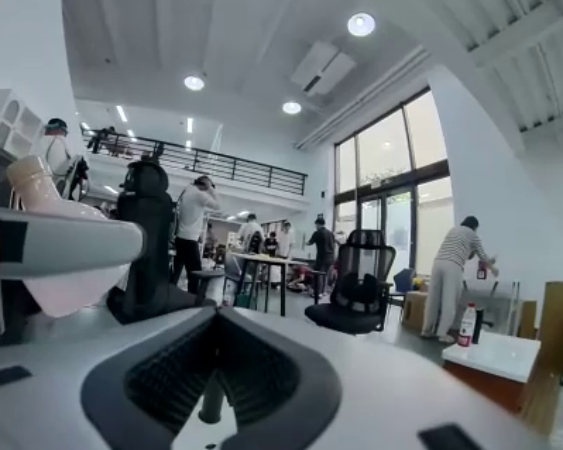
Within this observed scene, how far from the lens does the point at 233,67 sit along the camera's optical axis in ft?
15.797

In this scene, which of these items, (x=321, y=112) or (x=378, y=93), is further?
(x=321, y=112)

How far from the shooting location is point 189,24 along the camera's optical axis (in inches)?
136.08

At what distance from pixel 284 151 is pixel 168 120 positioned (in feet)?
12.690

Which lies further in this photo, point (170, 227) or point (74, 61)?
point (74, 61)

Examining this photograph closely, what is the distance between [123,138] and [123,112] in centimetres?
88.1

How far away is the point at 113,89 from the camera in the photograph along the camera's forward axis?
4196mm

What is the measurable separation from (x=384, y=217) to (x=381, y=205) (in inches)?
12.33

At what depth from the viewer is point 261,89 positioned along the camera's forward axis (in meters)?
5.616

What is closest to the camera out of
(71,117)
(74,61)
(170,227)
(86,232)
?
(86,232)

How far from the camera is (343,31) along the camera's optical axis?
145.93 inches

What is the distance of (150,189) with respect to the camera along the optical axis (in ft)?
2.829

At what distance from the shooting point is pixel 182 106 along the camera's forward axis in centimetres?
525.9

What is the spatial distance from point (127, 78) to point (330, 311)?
7327 millimetres

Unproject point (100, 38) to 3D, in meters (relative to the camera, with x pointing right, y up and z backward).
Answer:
(-4.393, 4.971, -2.983)

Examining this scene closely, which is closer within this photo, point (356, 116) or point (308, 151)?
point (356, 116)

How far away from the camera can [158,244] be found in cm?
86.0

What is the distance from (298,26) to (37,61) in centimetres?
493.2

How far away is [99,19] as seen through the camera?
2.463m

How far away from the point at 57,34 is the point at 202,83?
12.138ft

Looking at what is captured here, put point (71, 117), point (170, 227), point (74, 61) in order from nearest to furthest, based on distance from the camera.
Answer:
1. point (170, 227)
2. point (71, 117)
3. point (74, 61)

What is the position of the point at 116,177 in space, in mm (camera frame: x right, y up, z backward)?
(-4449, 1273, -4550)

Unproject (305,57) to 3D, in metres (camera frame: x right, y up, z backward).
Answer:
(0.773, 3.774, -4.167)
